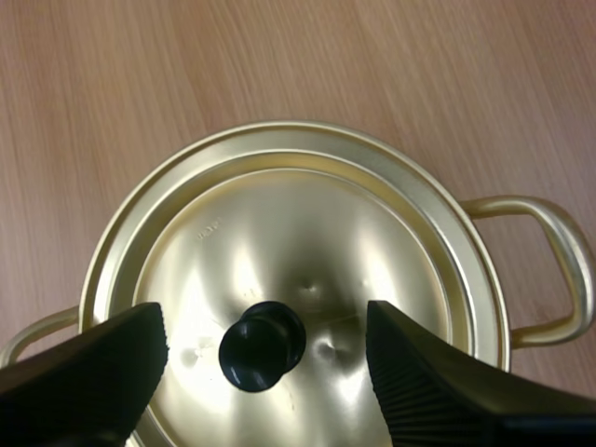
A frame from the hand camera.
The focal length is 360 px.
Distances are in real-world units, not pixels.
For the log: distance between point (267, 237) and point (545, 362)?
~0.162 meters.
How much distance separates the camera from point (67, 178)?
~0.245 meters.
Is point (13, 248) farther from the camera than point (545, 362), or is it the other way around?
Point (13, 248).
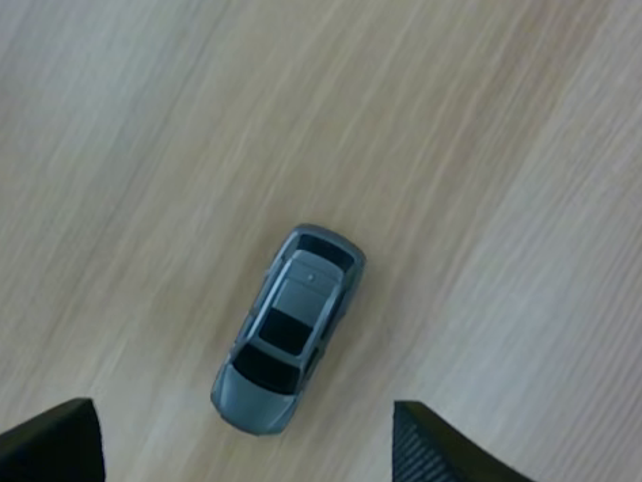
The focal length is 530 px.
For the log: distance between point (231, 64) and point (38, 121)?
~0.064 meters.
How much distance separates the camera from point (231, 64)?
~0.168 meters.
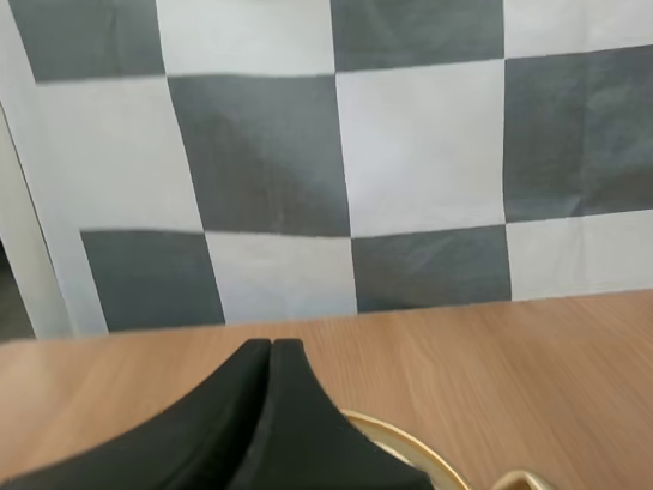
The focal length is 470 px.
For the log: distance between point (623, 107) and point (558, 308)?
~0.199 meters.
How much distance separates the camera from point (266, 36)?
~0.426 meters.
